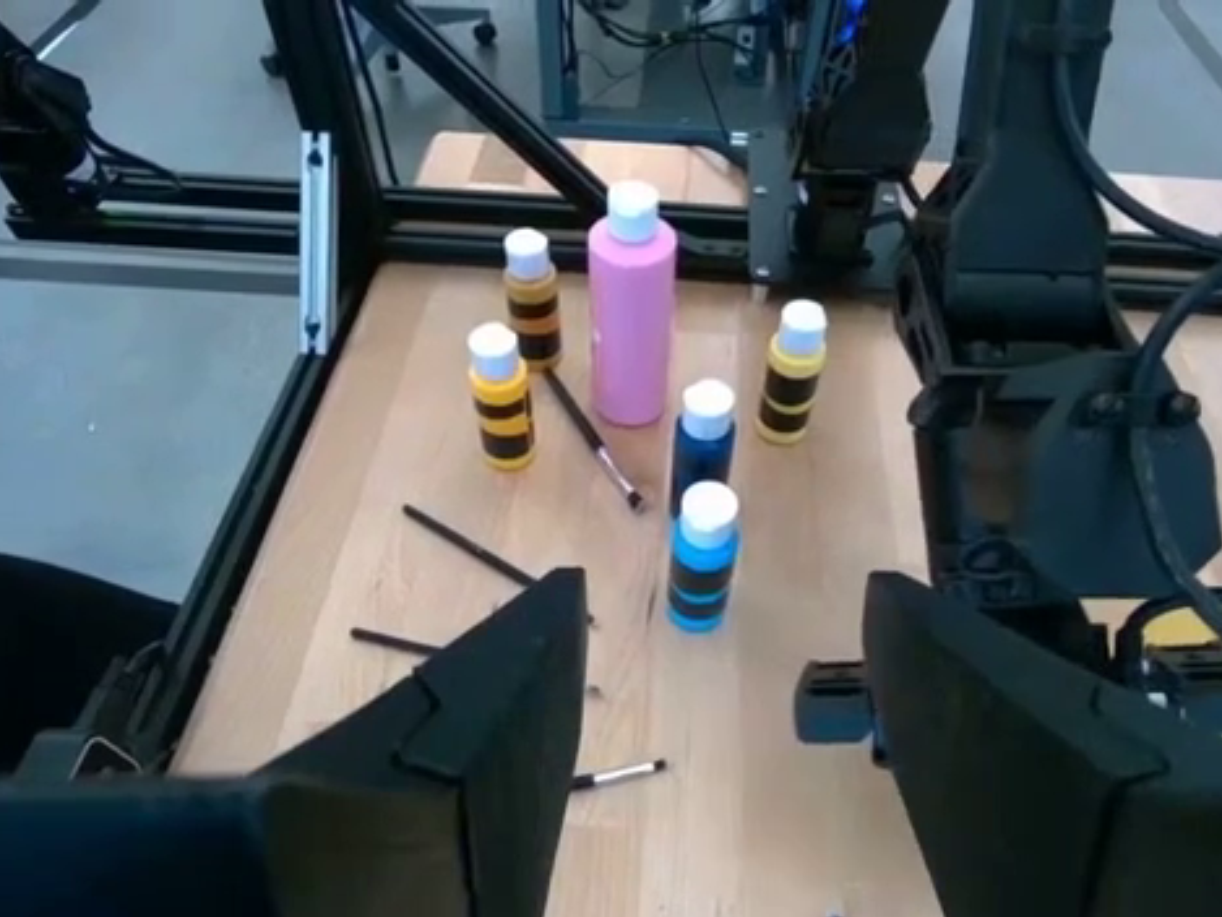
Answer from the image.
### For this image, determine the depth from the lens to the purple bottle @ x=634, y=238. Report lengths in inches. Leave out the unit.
18.1

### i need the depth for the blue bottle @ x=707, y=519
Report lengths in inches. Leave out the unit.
15.8

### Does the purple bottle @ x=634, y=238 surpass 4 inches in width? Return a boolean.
false

